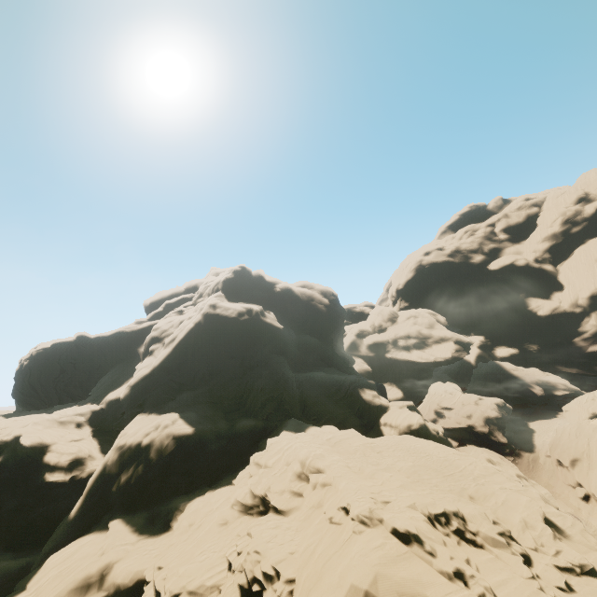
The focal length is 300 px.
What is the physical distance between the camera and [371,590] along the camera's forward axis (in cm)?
1365

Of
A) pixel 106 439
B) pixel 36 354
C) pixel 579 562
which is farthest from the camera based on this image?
pixel 36 354

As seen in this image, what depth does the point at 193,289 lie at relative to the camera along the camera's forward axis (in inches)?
2749

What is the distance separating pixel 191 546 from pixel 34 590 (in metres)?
12.6

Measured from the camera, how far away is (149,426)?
32.8m

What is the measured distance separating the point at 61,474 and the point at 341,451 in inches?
1100

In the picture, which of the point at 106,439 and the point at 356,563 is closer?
the point at 356,563

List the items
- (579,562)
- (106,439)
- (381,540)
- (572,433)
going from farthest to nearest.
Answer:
1. (572,433)
2. (106,439)
3. (579,562)
4. (381,540)

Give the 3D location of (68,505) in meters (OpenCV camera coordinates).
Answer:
(-26.36, 23.69, 34.22)

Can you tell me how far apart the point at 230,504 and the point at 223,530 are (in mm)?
2245

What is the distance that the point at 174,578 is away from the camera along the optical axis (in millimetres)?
18438

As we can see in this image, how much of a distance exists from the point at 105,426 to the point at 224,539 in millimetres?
27069

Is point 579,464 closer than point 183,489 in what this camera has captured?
No

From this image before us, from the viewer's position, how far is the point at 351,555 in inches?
609

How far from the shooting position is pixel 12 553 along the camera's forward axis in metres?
28.7

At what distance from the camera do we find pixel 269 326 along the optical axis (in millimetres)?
50375

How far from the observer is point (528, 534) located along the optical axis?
20078 mm

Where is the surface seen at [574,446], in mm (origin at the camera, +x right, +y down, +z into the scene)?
(37659, 20199, 40781)

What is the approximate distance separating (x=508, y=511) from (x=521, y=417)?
52.2 m

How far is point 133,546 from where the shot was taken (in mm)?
23812

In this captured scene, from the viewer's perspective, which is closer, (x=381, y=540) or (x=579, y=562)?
(x=381, y=540)

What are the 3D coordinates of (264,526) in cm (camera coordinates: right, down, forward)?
(-231, 1546, 2023)

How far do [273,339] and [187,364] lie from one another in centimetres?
1419
